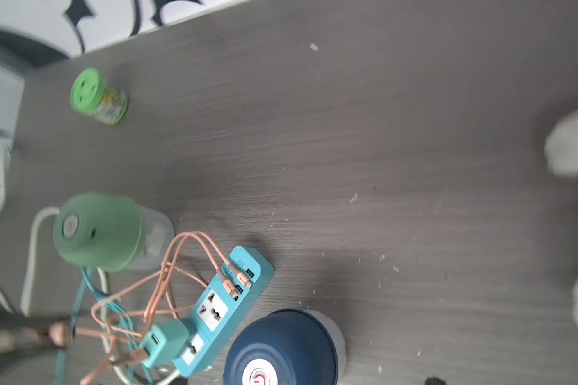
Input: Looking at the mint green grinder at pixel (110, 234), how wide is it?
Output: about 85 mm
Input: Say which is more distant from the camera: the small green jar at pixel (99, 101) or the mint green grinder at pixel (110, 234).
Output: the small green jar
Input: How much distance lies between the mint green grinder at pixel (110, 234) and the small green jar at pixel (99, 101), point to point?
Output: about 272 mm
